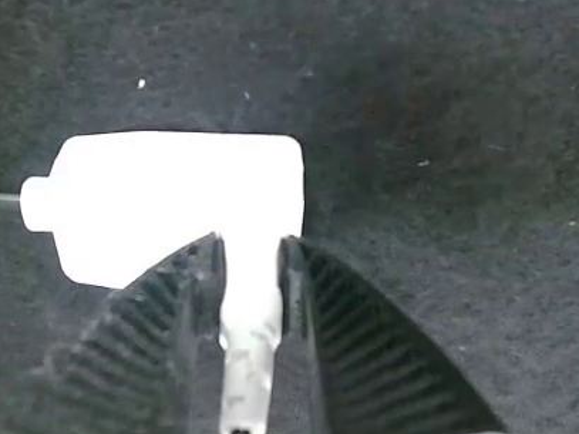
* **the bench near x=522, y=50 camera depth:** 114 millimetres.
* **the white plug near x=249, y=327 distance to camera:** 119 millimetres.
* **straight-line distance the bench near x=522, y=50 to the white plug near x=249, y=327:** 70 millimetres.
* **depth to the socket block near x=174, y=199:** 133 millimetres.
* **the spot at x=54, y=180 distance to camera:** 133 millimetres.
* **measured depth of the spot at x=271, y=49:** 115 millimetres.
* **farther of the spot at x=7, y=185 and the spot at x=562, y=335:** The spot at x=562, y=335.
* **lens-to-spot at x=167, y=127 distance:** 128 millimetres.
